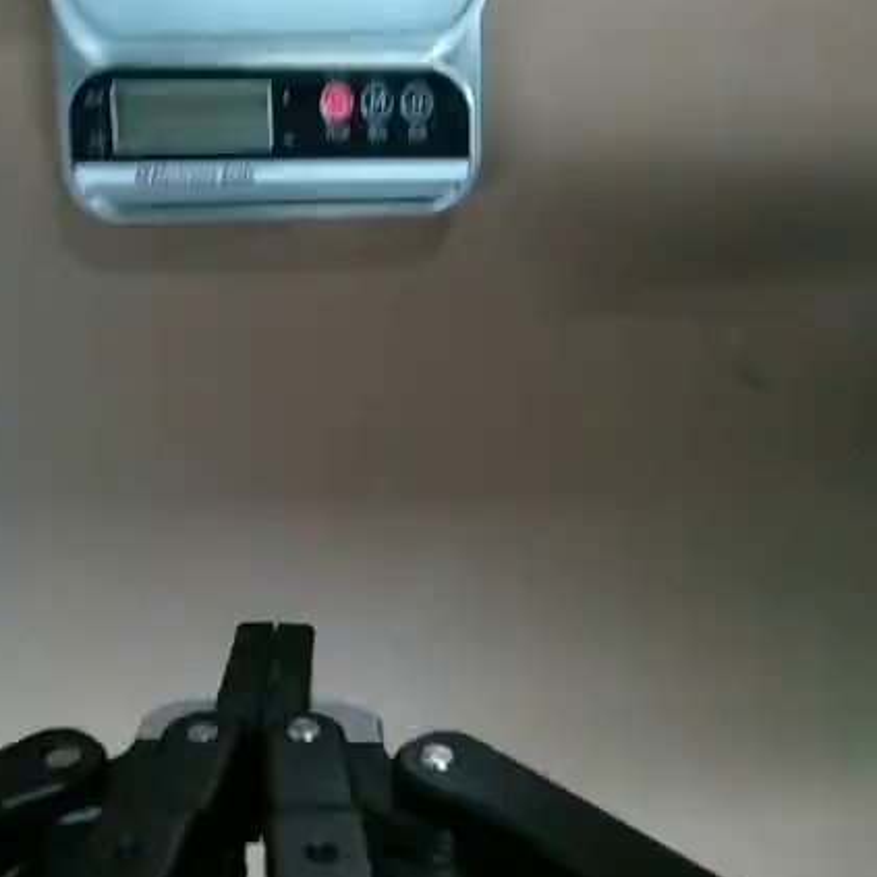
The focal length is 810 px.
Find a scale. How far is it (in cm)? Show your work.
Pixel: (268, 57)
Edge pixels: (57, 59), (482, 59)
Span in pixels = 482 - 57 = 425 px
True span ≈ 15.0 cm
Distance = focal length × true span / span in pixels = 810 × 15.0 / 425 = 28.6 cm
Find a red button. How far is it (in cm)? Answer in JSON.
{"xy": [338, 98], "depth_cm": 28.6}
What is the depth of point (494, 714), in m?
0.35
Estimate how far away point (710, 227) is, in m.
0.33
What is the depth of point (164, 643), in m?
0.33
